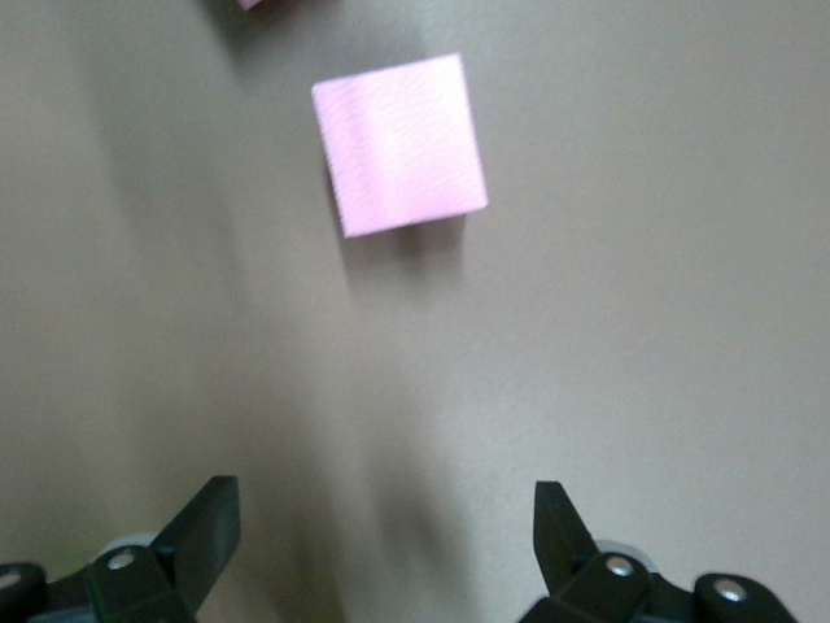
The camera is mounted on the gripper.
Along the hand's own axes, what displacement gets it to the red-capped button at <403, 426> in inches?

I don't see the red-capped button anywhere in the frame.

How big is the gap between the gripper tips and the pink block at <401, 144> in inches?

The straight-line distance between the gripper tips and the pink block at <401, 144> is 5.3in.

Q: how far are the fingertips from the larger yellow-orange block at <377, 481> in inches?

This image doesn't seem to have a larger yellow-orange block in it.

